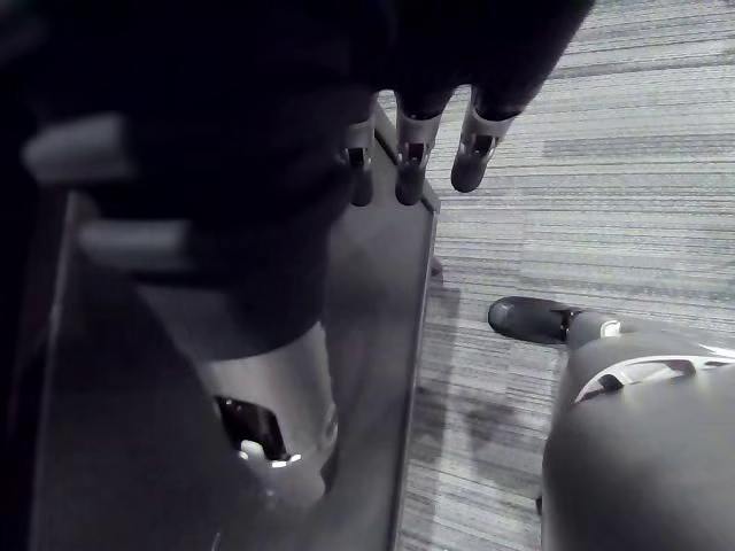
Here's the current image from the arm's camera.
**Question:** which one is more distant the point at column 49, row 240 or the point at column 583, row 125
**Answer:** point at column 583, row 125

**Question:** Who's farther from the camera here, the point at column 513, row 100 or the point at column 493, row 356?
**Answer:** point at column 493, row 356

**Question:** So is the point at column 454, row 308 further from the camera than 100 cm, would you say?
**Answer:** no

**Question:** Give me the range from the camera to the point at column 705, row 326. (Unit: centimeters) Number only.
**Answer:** 49.9

